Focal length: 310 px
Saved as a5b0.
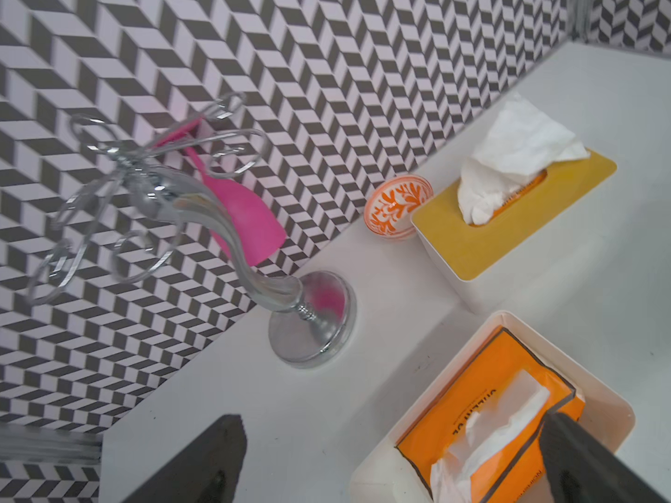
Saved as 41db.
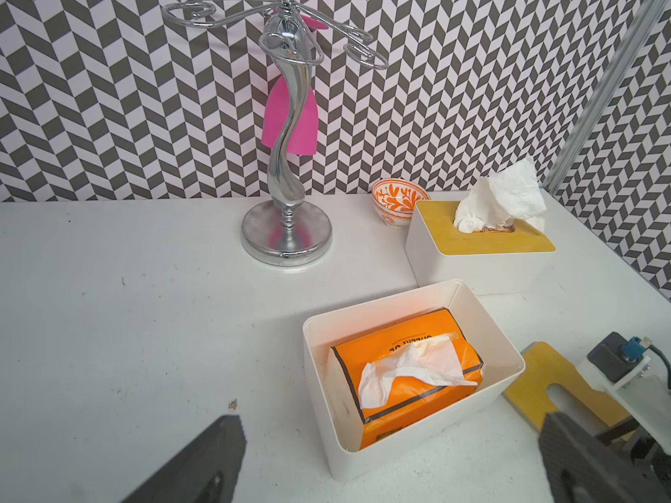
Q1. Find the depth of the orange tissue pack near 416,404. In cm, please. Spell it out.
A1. thirty-one centimetres

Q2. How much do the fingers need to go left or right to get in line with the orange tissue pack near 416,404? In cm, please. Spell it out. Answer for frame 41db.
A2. right four centimetres

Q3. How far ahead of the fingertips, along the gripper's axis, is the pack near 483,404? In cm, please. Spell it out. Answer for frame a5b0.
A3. thirteen centimetres

